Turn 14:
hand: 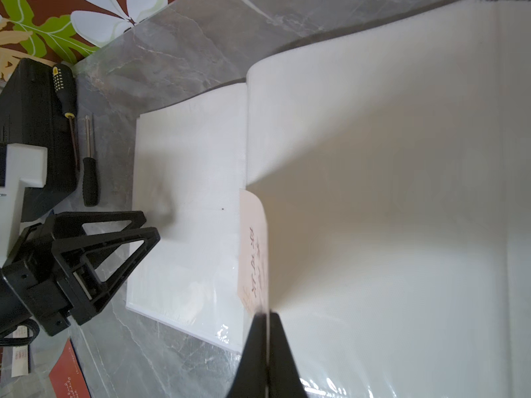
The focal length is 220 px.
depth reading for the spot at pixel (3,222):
0.170 metres
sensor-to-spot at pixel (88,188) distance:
0.343 metres
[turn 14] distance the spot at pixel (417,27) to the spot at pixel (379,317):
0.192 metres
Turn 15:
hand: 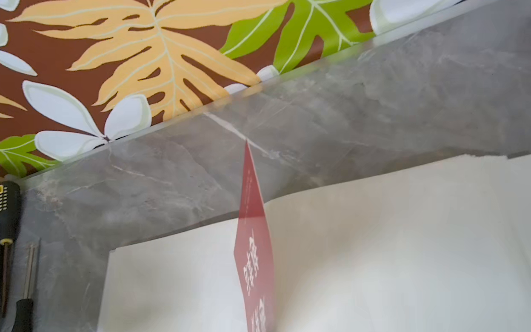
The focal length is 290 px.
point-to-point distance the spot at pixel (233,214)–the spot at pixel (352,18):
0.218 metres
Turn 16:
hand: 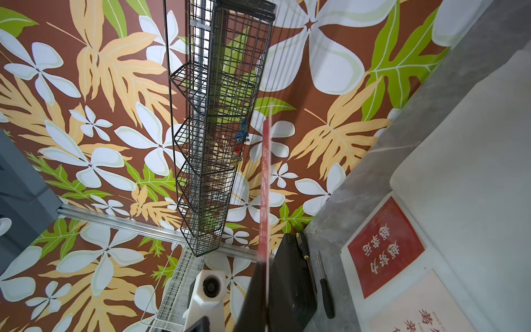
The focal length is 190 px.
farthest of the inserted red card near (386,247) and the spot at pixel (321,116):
the spot at pixel (321,116)
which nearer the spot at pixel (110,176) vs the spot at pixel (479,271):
the spot at pixel (479,271)
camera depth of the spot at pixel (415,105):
0.328 metres
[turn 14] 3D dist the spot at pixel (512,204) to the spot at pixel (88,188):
0.468 metres
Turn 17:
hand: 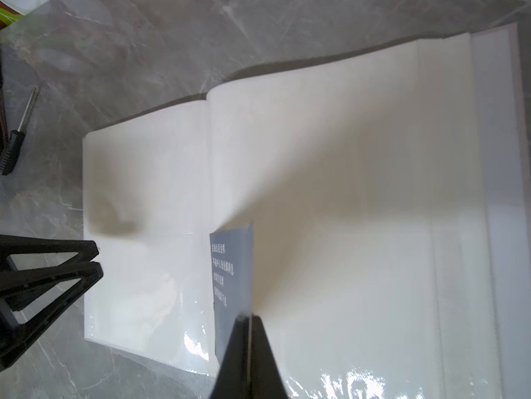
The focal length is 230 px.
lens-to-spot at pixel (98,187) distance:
0.259 metres
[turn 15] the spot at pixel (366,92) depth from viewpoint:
0.267 metres
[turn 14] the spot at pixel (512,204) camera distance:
0.130 metres
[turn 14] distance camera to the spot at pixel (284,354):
0.070 metres
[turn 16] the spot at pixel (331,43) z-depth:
0.327 metres
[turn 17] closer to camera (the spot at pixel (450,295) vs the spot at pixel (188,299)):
the spot at pixel (450,295)
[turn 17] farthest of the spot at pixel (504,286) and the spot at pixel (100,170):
the spot at pixel (100,170)
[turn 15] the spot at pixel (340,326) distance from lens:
0.194 metres
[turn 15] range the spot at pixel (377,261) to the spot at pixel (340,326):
0.051 metres
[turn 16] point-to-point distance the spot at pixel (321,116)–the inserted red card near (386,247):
0.263 metres
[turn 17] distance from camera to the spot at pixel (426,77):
0.166 metres
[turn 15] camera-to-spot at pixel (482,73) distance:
0.229 metres
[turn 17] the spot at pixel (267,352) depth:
0.073 metres
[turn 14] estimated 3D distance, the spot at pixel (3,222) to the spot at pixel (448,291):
0.319 metres
